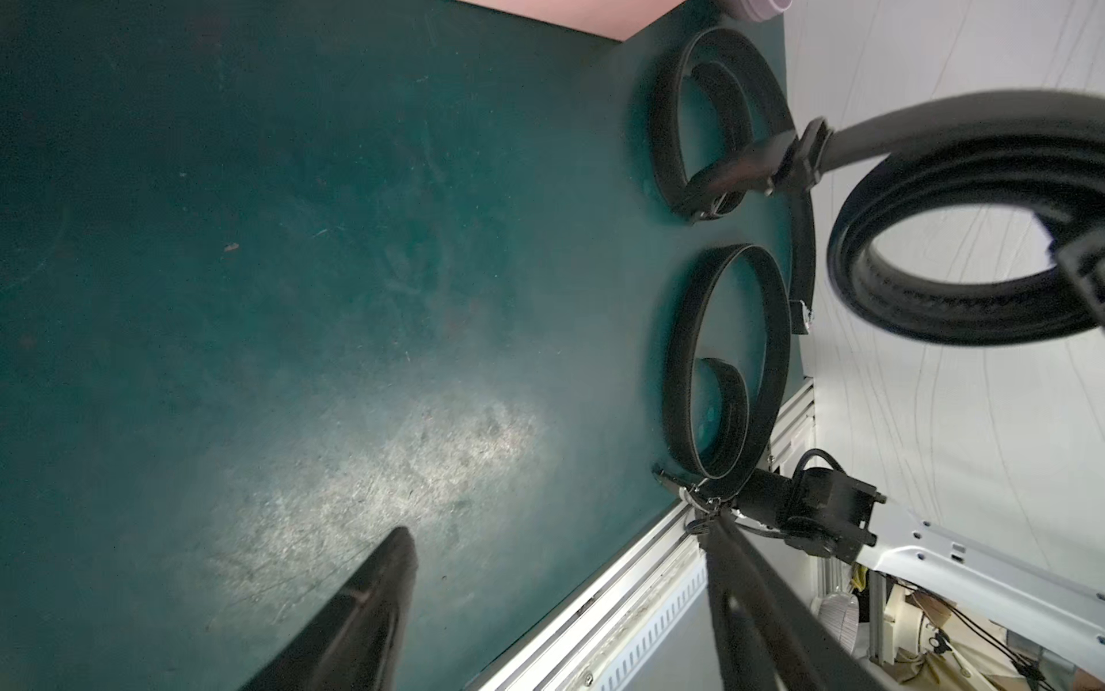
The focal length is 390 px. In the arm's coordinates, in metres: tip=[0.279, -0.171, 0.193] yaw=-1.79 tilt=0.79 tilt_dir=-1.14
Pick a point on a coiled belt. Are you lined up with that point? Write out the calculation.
Coiled belt: at (957, 323)
Where the gripper would land if lowered straight down: (363, 421)
Offset right in the image ≈ 0.238 m
Offset up in the image ≈ 0.055 m
Image right, in the arm's axes = (cos(yaw), sin(yaw)) = (cos(-1.79), sin(-1.79)) = (-0.217, -0.976)
Image up, in the arm's axes = (-sin(yaw), cos(yaw)) = (0.976, -0.217)
Move = offset right × image right + offset up × image up = 0.238 × (-0.217, -0.976) + 0.055 × (0.976, -0.217) = (0.002, -0.244) m
Target = tip + move = (0.279, -0.171) + (0.002, -0.244) = (0.281, -0.415) m
Distance to move = √(0.002² + (-0.244)²) = 0.244 m
Lined up (within 0.02 m)? 0.244 ≥ 0.02, so no
